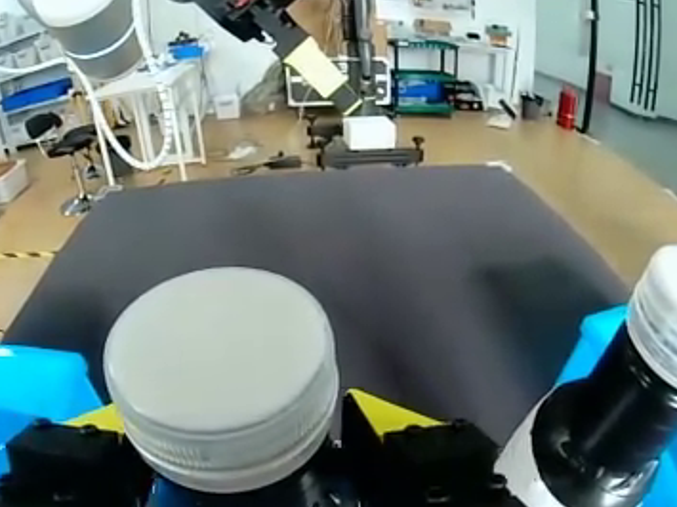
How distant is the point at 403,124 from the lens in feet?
11.17

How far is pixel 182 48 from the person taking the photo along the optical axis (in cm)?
259.3

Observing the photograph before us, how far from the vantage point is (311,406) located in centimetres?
6.9

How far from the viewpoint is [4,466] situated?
18.0 centimetres

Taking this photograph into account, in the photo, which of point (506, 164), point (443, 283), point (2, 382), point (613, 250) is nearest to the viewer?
point (2, 382)

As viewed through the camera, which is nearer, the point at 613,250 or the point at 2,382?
the point at 2,382

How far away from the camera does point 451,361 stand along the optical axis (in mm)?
313

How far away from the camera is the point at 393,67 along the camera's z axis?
3.53 m

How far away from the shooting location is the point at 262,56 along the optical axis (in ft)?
11.83

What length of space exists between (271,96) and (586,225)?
9.685 feet

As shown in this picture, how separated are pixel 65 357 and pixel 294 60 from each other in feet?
0.81

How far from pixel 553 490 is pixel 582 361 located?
18.3cm

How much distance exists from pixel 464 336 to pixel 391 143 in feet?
7.30

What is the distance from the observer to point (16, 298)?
1392 millimetres

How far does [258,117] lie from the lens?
3.57 meters

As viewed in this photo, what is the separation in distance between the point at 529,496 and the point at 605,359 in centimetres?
5.2

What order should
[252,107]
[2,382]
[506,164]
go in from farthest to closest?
[252,107] > [506,164] > [2,382]

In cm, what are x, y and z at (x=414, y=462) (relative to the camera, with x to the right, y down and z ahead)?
(1.7, 4.2, 7.4)

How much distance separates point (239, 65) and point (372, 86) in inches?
76.22

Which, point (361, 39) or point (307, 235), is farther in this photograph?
point (361, 39)

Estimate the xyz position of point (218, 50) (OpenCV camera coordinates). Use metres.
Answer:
(-1.115, -2.019, 3.495)

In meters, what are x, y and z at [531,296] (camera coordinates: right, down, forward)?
(0.199, 0.043, 0.379)

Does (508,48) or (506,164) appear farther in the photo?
(508,48)
